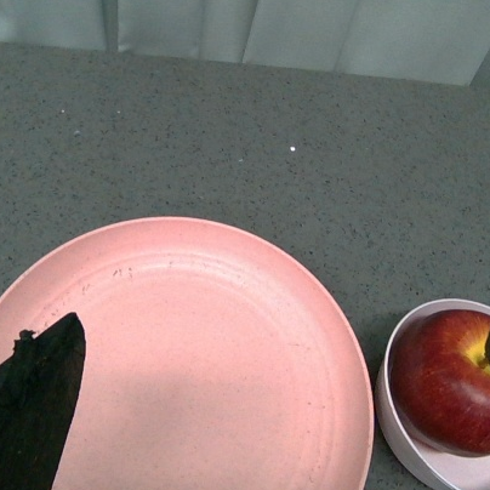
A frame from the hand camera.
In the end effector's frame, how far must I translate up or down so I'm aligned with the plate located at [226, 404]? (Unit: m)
down by 0.157 m
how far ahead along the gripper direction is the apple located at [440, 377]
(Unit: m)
0.103 m
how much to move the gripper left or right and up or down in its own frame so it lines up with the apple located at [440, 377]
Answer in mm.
right by 96 mm / down by 120 mm
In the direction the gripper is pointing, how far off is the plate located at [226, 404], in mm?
119 mm
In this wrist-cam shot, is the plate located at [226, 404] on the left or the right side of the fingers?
left
